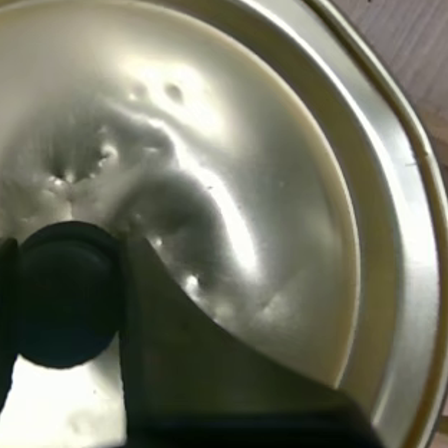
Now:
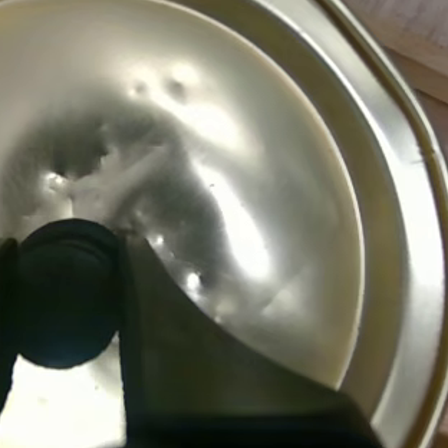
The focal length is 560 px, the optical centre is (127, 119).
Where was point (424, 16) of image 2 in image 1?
[431, 97]
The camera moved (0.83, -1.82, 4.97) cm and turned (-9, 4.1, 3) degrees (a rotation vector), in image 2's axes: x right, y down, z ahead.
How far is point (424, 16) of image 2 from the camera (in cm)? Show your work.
Same point in image 1: (431, 97)
Lens distortion: small
Without the rotation = (431, 97) rotated by (9, -4.1, -3) degrees = (383, -5)
Parallax in x = 383 − 424 = -41 px
Pixels from centre = 383 − 127 = 256 px
Depth = (focal length × move right − pixels from centre × move ahead) ÷ parallax = (560 × 0.83 − 256 × 4.97) ÷ (-41) = (464.8 − 1272.32) ÷ (-41) = -807.52 ÷ (-41) = 19.7 cm
